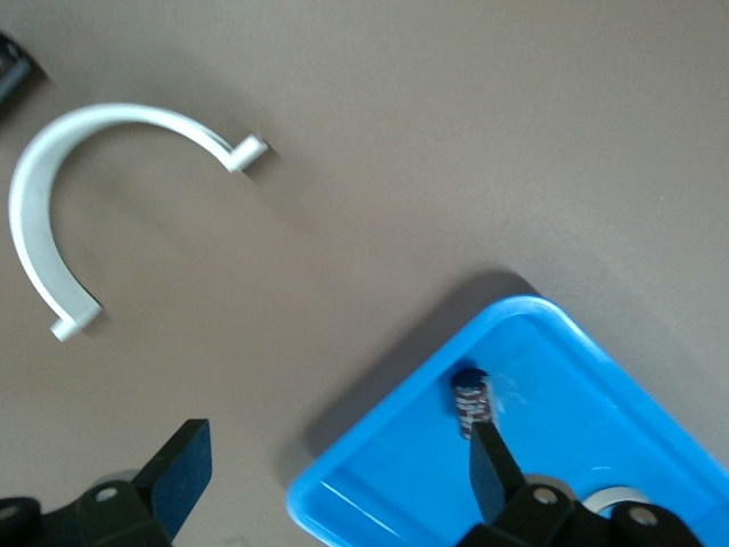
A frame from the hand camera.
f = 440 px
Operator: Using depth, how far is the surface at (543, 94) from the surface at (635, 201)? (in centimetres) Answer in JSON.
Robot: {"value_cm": 9.6}
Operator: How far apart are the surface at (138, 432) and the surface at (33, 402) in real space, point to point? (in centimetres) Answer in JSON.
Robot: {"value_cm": 8.4}
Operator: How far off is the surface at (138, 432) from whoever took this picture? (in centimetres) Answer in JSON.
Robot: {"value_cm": 35.7}
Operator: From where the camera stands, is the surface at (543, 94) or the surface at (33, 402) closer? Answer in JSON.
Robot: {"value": "surface at (543, 94)"}
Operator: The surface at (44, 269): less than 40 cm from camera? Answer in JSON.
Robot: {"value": true}
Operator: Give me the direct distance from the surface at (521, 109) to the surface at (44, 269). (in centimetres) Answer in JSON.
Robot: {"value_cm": 32.7}
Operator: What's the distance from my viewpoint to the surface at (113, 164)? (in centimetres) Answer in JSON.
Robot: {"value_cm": 28.7}
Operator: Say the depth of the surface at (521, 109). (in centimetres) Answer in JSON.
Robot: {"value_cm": 27.5}
